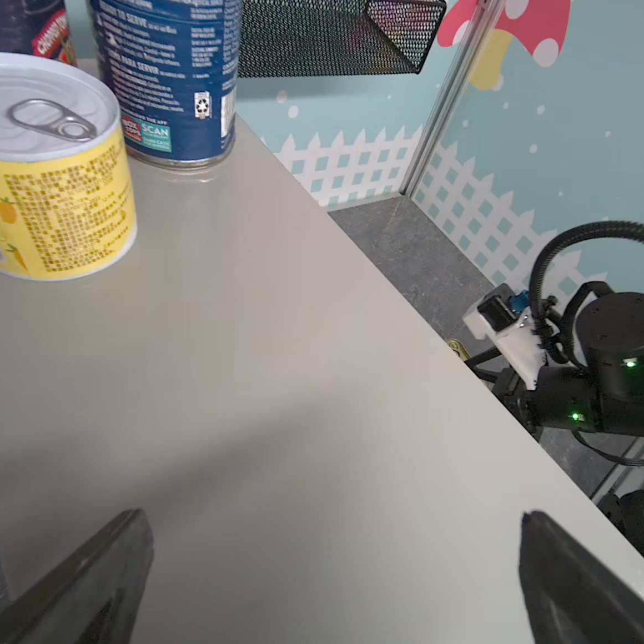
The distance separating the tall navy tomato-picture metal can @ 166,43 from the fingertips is 22.9 centimeters.
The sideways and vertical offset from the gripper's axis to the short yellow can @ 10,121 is 12.5 centimeters to the left and 8.8 centimeters up.
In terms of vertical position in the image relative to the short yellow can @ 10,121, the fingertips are further down.
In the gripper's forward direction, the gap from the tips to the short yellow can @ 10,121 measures 10.5 centimeters.
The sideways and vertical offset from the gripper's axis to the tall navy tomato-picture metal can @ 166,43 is 8.4 centimeters to the left and 12.2 centimeters up.
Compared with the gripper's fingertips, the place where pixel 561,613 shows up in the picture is lower.
